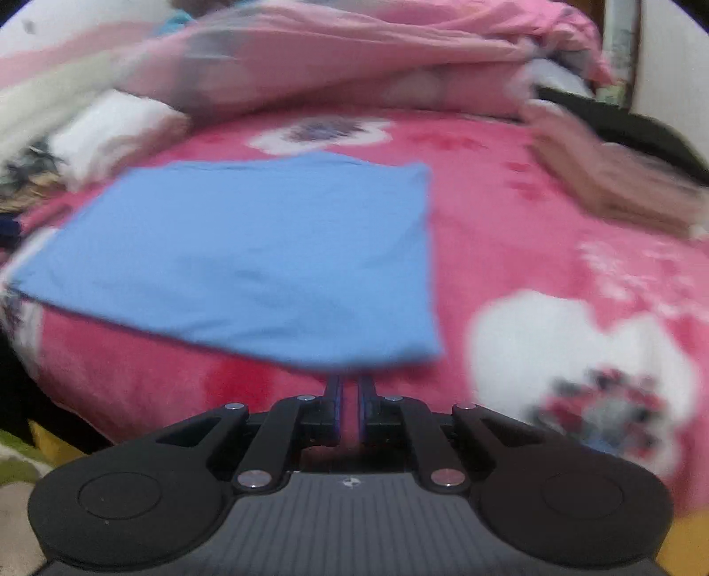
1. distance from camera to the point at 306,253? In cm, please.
about 22.5 cm
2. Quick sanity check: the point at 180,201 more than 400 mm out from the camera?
no
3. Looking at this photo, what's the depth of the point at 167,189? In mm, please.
about 346 mm
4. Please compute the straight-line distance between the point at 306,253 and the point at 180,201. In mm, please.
about 196 mm
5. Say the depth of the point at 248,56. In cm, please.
about 46.6 cm
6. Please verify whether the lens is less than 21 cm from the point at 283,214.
no
